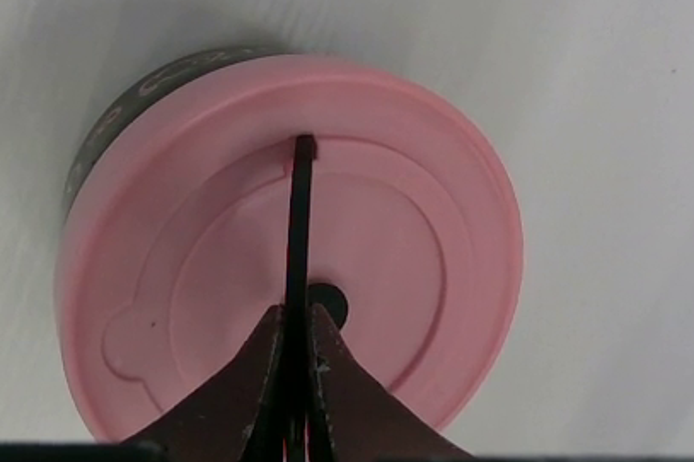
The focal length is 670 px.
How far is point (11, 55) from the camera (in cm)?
19.2
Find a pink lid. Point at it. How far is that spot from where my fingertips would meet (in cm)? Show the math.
Where the fingertips would meet: at (293, 314), depth ≈ 14.9 cm
Pink lid: at (171, 248), depth ≈ 15.6 cm
Forward = object depth − fingertip depth = 15.6 − 14.9 = 0.7 cm
Right of the fingertips ≈ -2.9 cm
Down from the fingertips ≈ -1.5 cm
Total distance = √(forward² + right² + down²) = √(0.7² + (-2.9)² + (-1.5)²) = 3.3 cm
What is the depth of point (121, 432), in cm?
16.5
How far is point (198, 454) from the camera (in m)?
0.071
